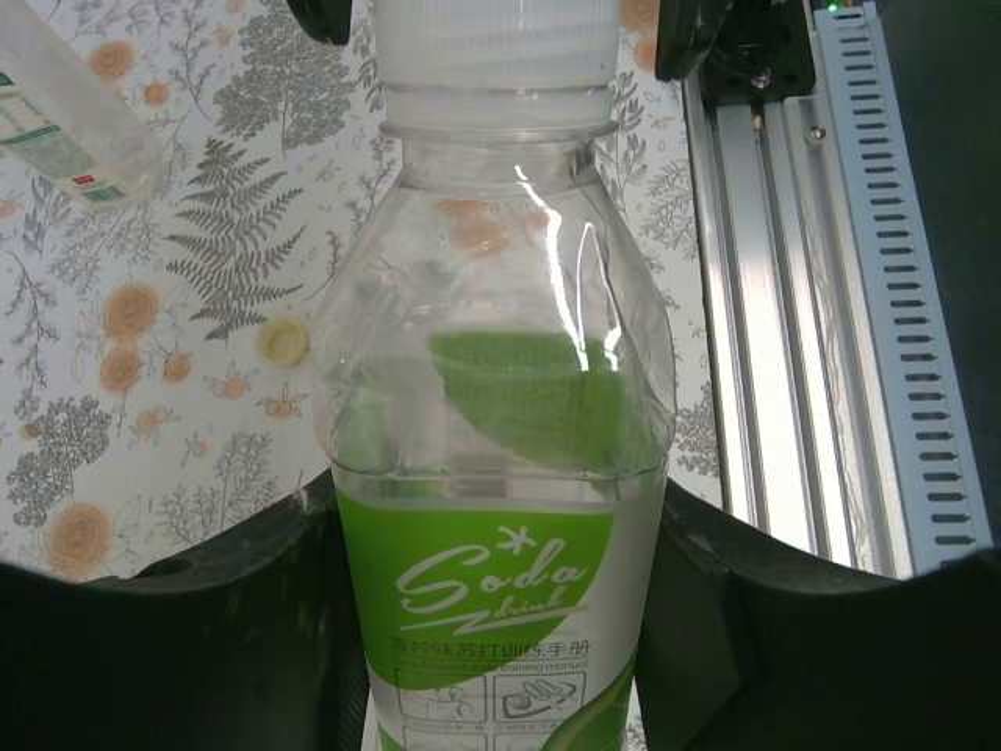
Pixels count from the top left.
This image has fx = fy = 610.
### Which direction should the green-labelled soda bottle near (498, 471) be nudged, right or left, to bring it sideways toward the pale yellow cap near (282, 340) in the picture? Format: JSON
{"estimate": "left"}

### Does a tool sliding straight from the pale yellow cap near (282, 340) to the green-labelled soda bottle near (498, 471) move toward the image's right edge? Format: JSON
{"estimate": "yes"}

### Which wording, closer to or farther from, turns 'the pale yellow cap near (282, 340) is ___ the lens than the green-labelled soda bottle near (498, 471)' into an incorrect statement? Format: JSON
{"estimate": "closer to"}

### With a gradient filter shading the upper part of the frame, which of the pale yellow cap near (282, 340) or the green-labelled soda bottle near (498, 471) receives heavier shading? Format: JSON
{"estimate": "the pale yellow cap"}

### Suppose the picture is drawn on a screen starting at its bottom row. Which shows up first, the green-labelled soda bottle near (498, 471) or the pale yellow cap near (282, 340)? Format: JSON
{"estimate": "the green-labelled soda bottle"}

